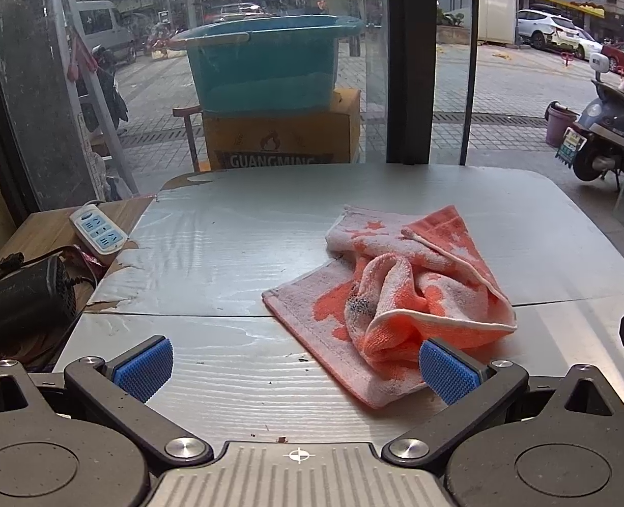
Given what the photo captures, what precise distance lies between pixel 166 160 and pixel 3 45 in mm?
417

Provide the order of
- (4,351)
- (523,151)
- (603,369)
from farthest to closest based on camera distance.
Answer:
1. (523,151)
2. (4,351)
3. (603,369)

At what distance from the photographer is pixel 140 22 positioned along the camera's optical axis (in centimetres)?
49.0

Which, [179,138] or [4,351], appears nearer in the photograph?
[4,351]

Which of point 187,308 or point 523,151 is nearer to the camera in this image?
point 187,308

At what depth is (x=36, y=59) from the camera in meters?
0.48

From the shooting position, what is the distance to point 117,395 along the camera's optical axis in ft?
0.24

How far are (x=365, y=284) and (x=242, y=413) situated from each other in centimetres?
14.5

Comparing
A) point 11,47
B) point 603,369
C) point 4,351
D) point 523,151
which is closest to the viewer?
point 603,369

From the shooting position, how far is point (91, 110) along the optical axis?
1.876 ft

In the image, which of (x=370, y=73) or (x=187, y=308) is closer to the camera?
(x=187, y=308)

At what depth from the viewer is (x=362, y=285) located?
32.2cm

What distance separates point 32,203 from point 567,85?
5387 mm

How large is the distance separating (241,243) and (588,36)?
21.443ft

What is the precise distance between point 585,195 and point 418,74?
7.366 ft

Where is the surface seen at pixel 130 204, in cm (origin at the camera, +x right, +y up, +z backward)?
(-30.5, 8.2, -59.0)

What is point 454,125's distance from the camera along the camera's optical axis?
57.7cm

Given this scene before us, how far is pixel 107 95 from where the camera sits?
22.16 inches

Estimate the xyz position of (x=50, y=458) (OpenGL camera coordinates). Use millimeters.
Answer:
(-45, -36, -47)

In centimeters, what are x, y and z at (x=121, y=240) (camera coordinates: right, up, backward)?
(-25.7, 1.8, -47.3)

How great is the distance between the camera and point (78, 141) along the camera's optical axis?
1.965 feet

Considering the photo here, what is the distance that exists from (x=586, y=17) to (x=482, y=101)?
3.13 metres

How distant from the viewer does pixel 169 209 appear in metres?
0.52
